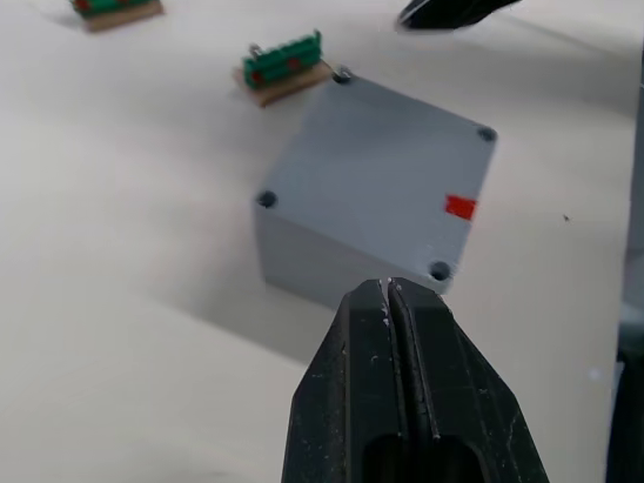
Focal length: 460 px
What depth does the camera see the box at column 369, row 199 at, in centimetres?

approx. 16.3 cm

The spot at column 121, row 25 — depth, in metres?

approx. 0.271 m

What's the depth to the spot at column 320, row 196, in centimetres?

approx. 16.1 cm

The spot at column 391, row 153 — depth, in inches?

approx. 6.9 in

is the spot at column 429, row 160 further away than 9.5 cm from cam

yes

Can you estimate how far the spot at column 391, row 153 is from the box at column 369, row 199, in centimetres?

approx. 2.3 cm

